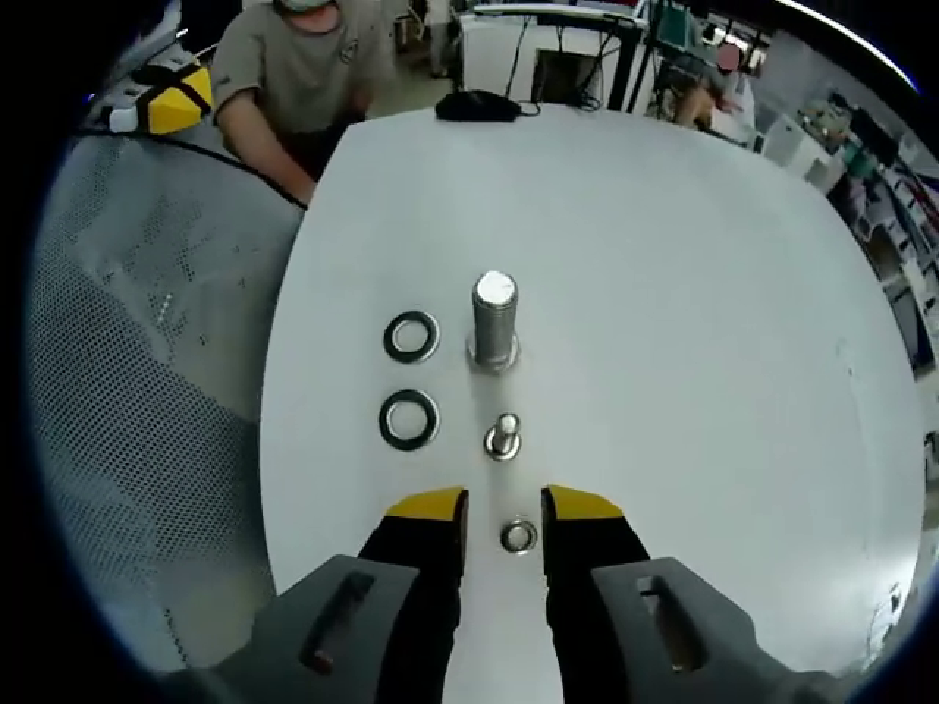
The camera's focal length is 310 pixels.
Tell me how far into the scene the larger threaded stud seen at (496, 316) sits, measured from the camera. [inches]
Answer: 5.1 in from the camera.
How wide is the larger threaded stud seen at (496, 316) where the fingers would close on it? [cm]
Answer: Somewhere near 1.7 cm.
